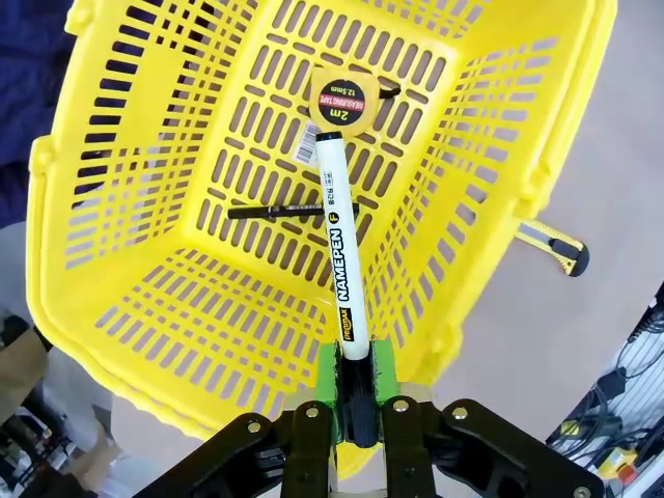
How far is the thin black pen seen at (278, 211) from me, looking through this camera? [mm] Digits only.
346
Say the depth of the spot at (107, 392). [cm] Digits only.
169.1
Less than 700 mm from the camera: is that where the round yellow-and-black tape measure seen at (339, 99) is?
yes
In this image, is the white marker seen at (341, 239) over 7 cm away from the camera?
yes
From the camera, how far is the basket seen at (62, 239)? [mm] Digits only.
211
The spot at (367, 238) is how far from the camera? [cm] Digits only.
35.6
